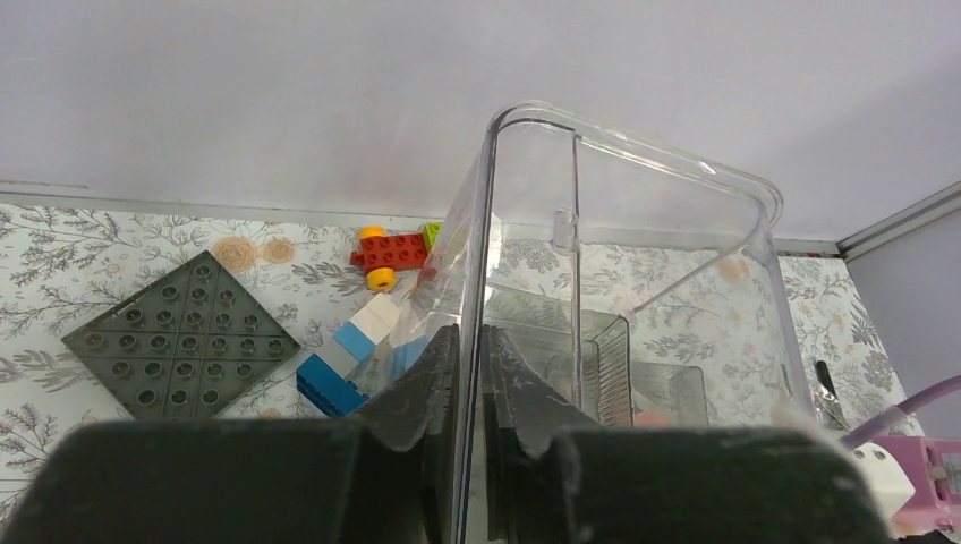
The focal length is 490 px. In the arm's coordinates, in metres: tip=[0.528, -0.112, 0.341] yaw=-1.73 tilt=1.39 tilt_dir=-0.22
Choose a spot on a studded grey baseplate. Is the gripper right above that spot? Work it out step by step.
Studded grey baseplate: at (188, 342)
Where the gripper would land: (361, 468)
Gap right in the image ≈ -0.156 m
Gap up in the image ≈ 0.093 m
Image right, in the arm's axes = (cos(yaw), sin(yaw)) = (cos(-1.73), sin(-1.73)) = (-0.159, -0.987)
Image up, in the arm's axes = (-sin(yaw), cos(yaw)) = (0.987, -0.159)
Move = gap right × image right + gap up × image up = -0.156 × (-0.159, -0.987) + 0.093 × (0.987, -0.159) = (0.117, 0.139) m
Goal = tip + move = (0.528, -0.112) + (0.117, 0.139) = (0.645, 0.027) m
Distance to move = √(0.117² + 0.139²) = 0.182 m
Lined up (within 0.02 m)? 0.182 ≥ 0.02, so no
